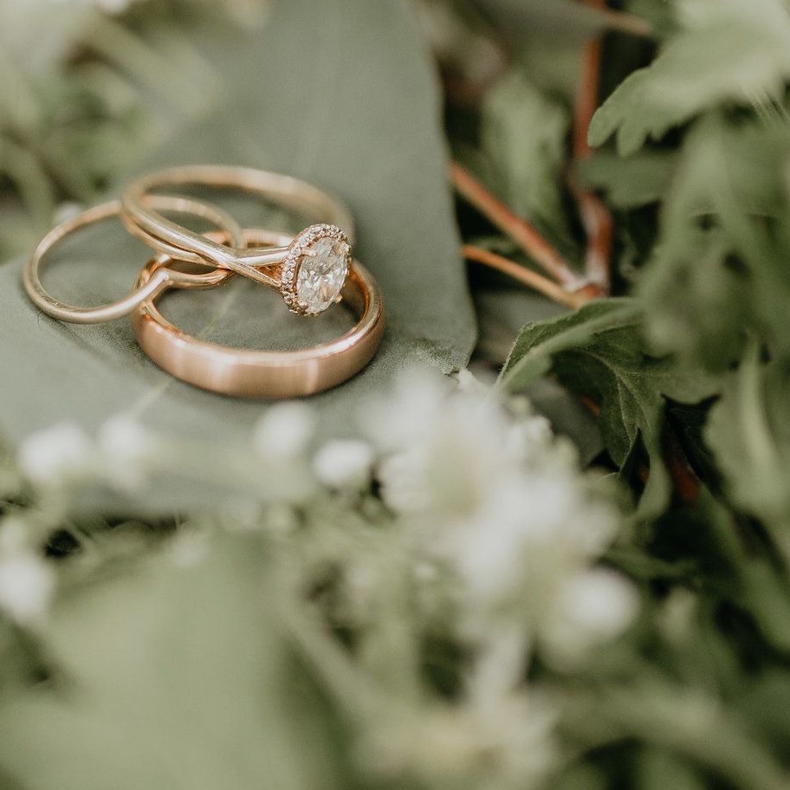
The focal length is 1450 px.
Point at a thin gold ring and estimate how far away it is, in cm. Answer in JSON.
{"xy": [263, 361], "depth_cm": 11.9}
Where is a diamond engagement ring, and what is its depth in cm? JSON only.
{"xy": [266, 264], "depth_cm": 13.5}
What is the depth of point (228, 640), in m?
0.086
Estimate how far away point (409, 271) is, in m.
0.135
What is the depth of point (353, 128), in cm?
14.6
